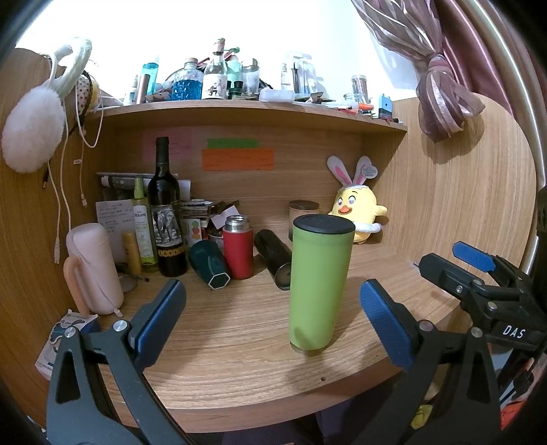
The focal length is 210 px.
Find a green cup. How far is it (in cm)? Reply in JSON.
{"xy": [318, 284], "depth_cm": 20.3}
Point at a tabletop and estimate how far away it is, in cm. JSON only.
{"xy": [239, 342], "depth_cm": 26.2}
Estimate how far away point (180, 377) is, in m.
0.189
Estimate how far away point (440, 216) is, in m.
0.390
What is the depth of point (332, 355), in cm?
23.6
